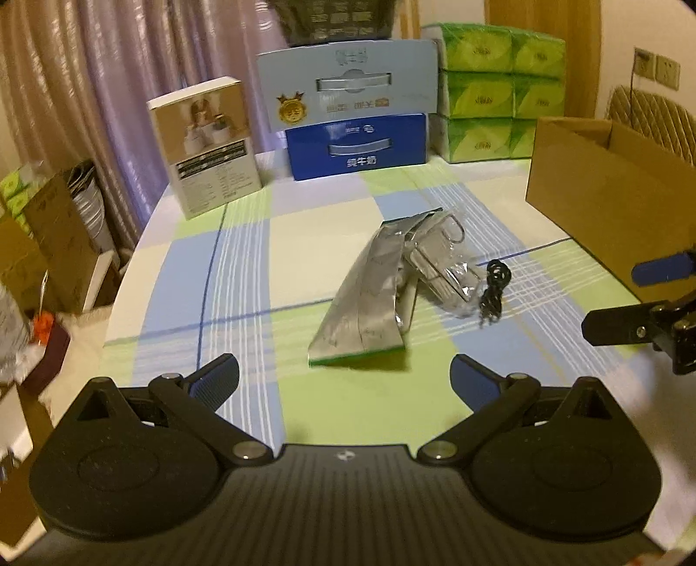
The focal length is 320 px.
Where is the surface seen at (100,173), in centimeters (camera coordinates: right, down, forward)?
(-110.6, -47.3, 110.3)

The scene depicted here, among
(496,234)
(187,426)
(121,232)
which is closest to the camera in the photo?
(187,426)

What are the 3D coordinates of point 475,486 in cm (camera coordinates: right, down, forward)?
(2.4, 3.9, 4.8)

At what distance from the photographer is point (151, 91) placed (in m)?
1.047

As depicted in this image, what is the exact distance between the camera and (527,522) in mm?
36

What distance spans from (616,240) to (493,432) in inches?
13.60

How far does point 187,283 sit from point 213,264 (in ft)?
0.126

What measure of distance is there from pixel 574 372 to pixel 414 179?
362mm

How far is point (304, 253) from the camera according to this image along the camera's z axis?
36.3 centimetres

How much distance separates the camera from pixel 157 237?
1.391ft

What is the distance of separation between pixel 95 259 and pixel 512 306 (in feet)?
4.556

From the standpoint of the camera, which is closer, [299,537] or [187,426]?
[299,537]

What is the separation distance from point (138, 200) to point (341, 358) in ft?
4.952

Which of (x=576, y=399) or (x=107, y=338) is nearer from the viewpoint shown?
(x=576, y=399)

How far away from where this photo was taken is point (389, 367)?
0.244m

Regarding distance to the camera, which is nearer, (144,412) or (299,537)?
(299,537)

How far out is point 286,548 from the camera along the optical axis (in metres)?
0.036

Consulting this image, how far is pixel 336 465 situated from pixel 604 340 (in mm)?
157

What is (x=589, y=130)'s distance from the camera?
1.153 ft

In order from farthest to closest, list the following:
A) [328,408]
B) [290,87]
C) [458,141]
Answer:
[458,141], [290,87], [328,408]

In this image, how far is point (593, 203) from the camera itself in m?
0.288

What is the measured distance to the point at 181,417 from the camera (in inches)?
2.69

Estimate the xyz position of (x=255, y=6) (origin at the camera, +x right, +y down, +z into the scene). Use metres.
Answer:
(-0.377, -1.146, 0.972)
